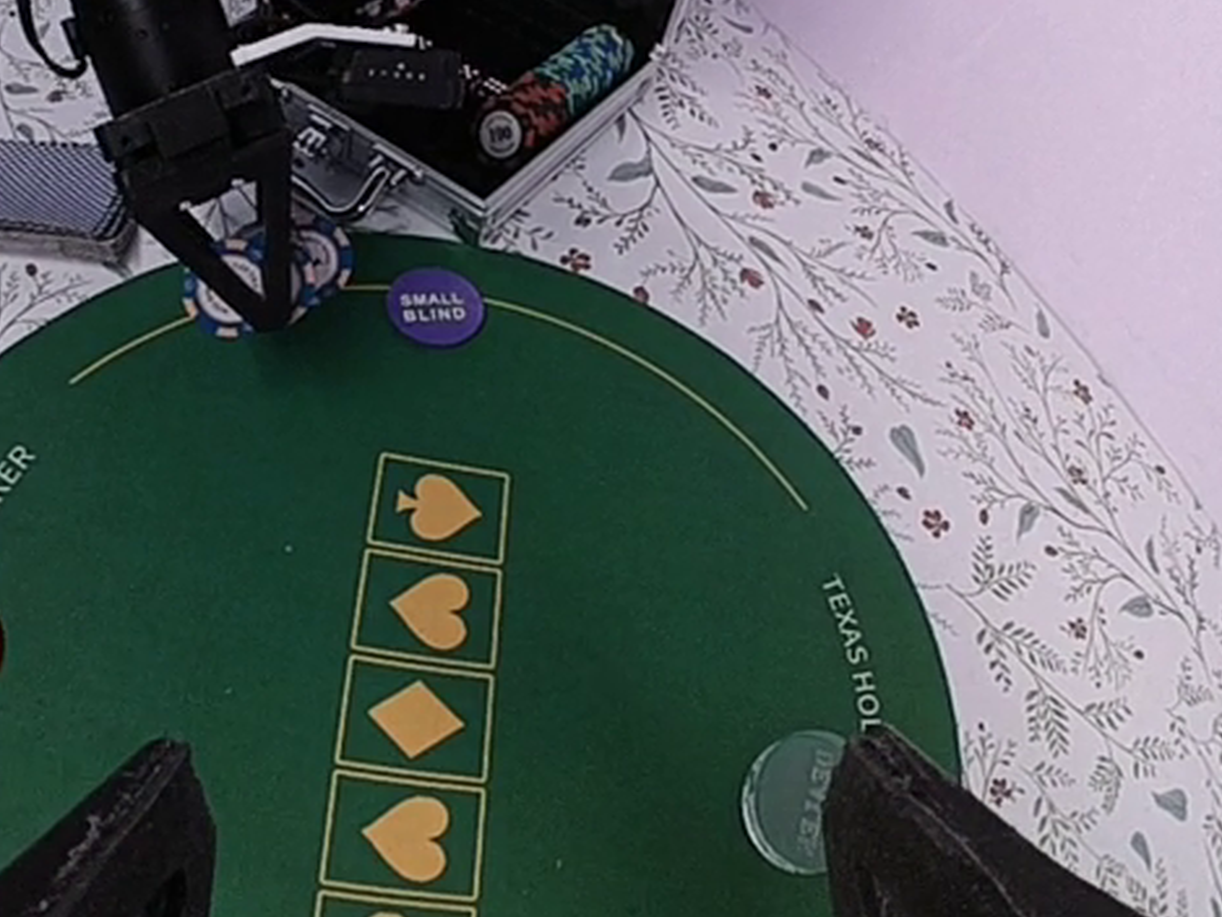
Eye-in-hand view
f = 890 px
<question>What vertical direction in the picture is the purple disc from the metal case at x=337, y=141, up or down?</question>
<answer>down</answer>
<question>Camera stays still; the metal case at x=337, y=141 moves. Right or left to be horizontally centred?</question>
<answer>right</answer>
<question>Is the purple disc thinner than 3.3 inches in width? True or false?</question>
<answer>true</answer>
